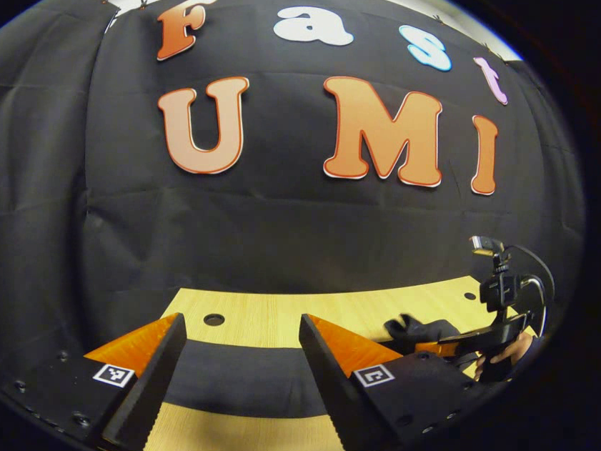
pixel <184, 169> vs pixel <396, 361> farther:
pixel <184, 169>
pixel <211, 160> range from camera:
557 millimeters
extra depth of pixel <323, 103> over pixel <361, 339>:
405 millimeters
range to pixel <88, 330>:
427 millimeters
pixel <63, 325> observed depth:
320 millimeters
